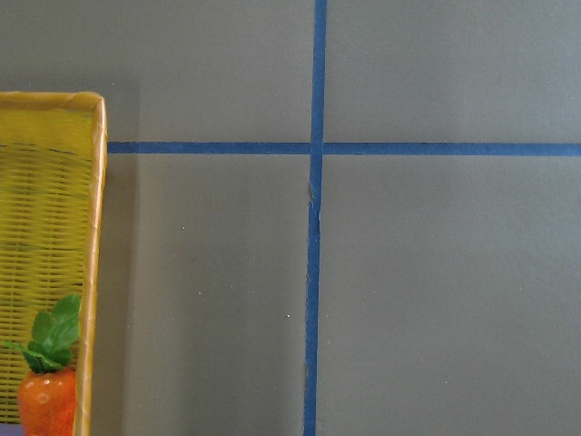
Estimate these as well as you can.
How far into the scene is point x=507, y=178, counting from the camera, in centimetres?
about 34.0 cm
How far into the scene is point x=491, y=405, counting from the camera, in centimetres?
about 33.7 cm
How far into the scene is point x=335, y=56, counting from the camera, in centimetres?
about 35.5 cm
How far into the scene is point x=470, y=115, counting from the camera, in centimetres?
about 34.3 cm
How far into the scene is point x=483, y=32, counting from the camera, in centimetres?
about 34.4 cm
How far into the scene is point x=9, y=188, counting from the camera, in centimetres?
about 36.8 cm
